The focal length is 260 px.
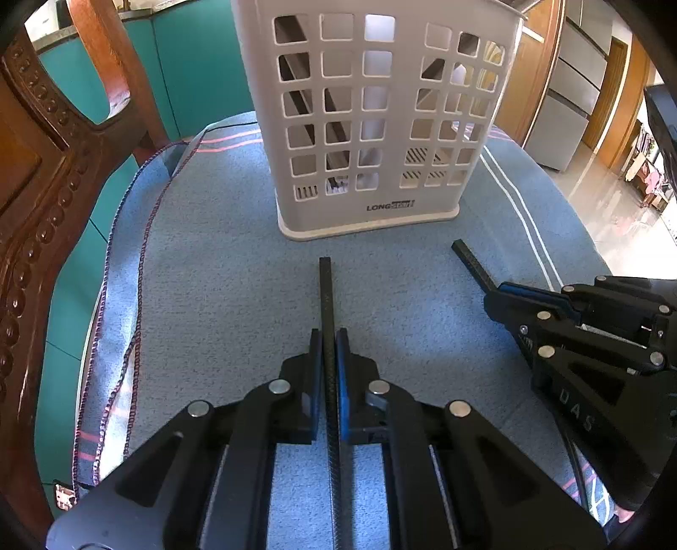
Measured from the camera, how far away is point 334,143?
0.117 m

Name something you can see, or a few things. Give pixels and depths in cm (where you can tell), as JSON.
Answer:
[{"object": "cloth", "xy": [220, 296], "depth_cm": 13.9}, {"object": "white slotted utensil basket", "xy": [372, 127], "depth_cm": 11.2}, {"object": "carved wooden chair", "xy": [38, 178]}]

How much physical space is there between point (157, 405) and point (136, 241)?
0.412ft

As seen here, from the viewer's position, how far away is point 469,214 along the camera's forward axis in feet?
0.585

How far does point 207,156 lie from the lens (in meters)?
0.205

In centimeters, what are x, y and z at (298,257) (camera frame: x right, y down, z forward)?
(-1.7, -0.9, 15.9)

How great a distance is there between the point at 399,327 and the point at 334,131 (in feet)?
0.347

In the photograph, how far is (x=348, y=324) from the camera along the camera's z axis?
135 mm

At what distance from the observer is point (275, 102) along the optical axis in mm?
93

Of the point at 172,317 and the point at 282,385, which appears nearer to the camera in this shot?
the point at 282,385

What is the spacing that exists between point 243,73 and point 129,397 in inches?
48.46

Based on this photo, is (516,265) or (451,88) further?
(516,265)

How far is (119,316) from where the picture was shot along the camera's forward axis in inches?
5.18

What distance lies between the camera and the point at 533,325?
0.291ft

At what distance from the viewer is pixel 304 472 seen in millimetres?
92

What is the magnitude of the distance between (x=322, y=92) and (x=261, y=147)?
14.1 centimetres

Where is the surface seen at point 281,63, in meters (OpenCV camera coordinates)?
(-0.019, -0.087, 0.081)
